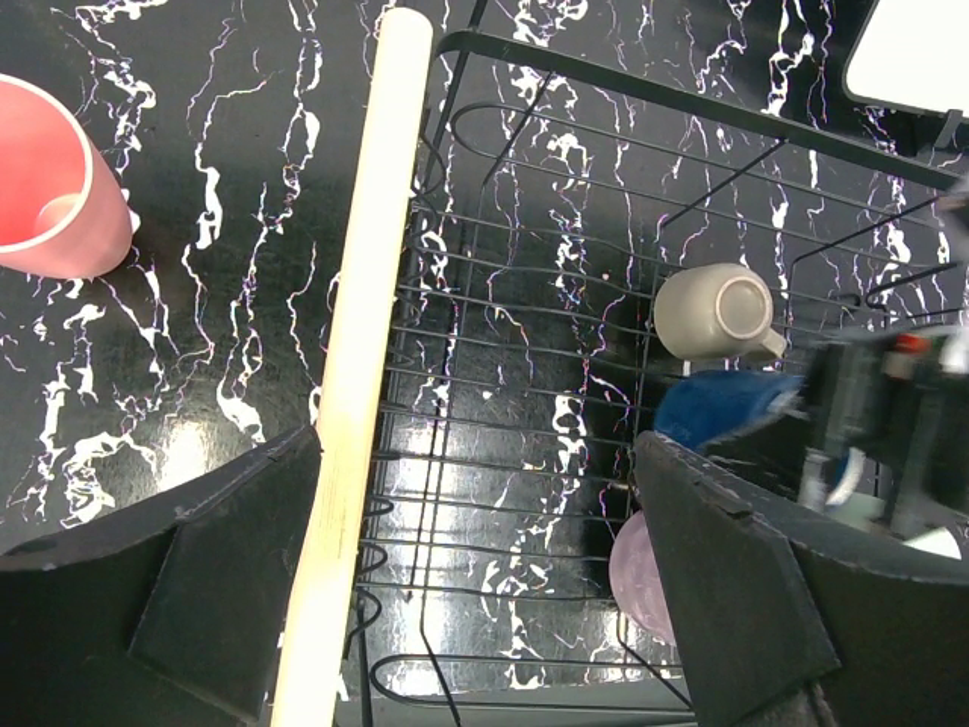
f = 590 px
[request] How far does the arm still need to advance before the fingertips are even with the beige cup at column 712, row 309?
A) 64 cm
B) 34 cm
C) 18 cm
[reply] C) 18 cm
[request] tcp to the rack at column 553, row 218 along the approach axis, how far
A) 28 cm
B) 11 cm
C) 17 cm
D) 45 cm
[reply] A) 28 cm
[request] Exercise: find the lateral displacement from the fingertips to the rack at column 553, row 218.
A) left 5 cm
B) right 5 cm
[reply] B) right 5 cm
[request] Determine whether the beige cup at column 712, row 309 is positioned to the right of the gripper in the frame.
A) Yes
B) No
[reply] A) Yes
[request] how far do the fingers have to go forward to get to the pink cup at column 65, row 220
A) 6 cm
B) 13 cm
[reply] B) 13 cm
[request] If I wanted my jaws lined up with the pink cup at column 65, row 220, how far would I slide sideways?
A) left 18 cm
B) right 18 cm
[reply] A) left 18 cm
